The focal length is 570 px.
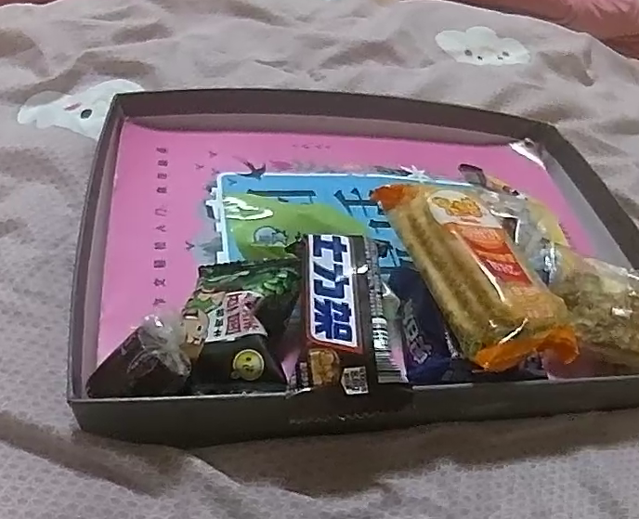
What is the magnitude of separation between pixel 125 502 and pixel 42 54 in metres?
0.37

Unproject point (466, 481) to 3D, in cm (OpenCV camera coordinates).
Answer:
(5.9, 8.4, 20.6)

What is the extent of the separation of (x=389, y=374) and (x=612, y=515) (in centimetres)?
12.2

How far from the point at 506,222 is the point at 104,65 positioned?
0.30m

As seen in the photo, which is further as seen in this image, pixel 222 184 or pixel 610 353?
pixel 222 184

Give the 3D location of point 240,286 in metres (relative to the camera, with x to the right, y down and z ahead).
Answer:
(-0.031, 0.010, 0.226)

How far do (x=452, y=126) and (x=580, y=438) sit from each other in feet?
0.78

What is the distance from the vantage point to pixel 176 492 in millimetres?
180

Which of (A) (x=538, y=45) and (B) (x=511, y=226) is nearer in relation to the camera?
(B) (x=511, y=226)

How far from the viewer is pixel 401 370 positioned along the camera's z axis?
0.607ft

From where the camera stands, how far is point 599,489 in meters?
0.21

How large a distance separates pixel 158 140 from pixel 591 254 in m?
0.27

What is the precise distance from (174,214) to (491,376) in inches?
6.94

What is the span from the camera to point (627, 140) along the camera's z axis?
0.46 meters

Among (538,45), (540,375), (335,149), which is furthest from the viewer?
(538,45)

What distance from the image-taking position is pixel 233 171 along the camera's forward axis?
330 mm

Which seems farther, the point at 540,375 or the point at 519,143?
the point at 519,143

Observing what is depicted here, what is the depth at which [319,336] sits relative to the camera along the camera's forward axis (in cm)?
19.1

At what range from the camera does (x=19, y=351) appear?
0.698 ft

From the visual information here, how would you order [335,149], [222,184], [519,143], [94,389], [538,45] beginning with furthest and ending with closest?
[538,45]
[519,143]
[335,149]
[222,184]
[94,389]

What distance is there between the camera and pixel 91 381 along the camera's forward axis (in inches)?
7.21

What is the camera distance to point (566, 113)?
45.8cm

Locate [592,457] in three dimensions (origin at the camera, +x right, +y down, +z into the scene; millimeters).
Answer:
(123, 81, 224)
